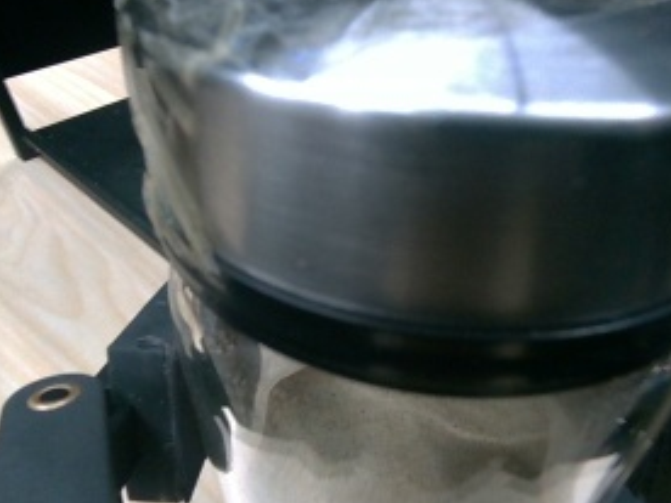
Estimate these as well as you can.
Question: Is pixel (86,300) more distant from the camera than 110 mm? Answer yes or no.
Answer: Yes.

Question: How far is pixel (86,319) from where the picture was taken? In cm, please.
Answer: 24.5 cm.

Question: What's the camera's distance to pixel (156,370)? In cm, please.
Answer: 7.2 cm.

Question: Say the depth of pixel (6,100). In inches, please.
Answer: 12.8 in.

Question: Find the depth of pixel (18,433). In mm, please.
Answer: 61 mm.

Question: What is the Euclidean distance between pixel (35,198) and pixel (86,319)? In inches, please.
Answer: 4.2 in.

